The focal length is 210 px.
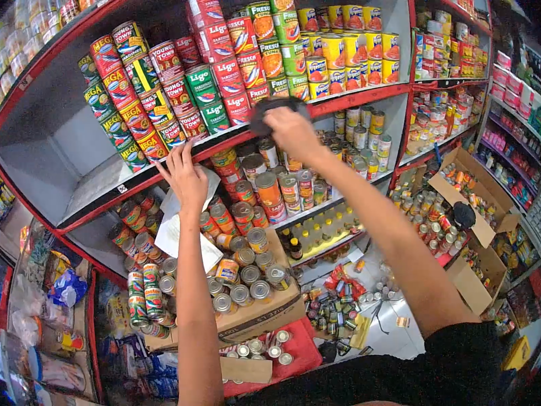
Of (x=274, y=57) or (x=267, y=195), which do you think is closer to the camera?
(x=274, y=57)

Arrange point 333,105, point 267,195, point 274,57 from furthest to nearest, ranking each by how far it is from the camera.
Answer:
point 267,195
point 333,105
point 274,57

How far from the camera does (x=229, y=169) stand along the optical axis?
2.080ft

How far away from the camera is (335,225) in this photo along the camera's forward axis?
103.7 cm

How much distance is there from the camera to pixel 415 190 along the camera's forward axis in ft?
3.56

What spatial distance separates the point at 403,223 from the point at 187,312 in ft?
1.25

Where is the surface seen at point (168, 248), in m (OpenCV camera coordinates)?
(-0.319, 0.145, 0.585)

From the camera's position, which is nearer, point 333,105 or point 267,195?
point 333,105

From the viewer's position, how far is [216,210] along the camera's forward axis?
2.048 feet

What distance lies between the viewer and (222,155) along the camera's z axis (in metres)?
0.60

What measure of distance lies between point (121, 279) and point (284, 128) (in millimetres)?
868

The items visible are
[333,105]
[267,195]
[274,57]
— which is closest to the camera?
[274,57]

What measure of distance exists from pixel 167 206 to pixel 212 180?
187 millimetres

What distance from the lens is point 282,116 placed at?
0.39 metres

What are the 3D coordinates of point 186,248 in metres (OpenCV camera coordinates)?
(-0.154, 0.084, 0.357)

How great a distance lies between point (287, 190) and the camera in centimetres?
64.2

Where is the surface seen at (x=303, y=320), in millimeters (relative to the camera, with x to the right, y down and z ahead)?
(151, 528, 822)

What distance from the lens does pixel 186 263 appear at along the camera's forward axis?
343 mm

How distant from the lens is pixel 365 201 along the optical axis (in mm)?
337

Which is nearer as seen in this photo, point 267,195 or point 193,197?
point 193,197

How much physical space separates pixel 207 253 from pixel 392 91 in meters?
0.71

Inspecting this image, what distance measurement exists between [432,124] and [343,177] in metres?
0.84

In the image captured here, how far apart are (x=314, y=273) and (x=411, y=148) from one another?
3.365 ft
